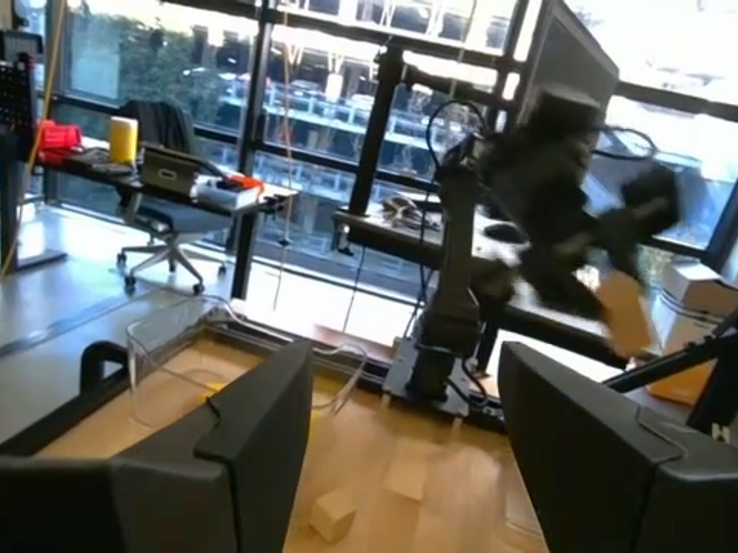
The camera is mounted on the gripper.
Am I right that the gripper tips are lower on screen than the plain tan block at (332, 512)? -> no
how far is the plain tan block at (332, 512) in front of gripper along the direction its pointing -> 0.276m
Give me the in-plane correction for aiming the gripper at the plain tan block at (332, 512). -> 0.037m to the left, then 0.317m down
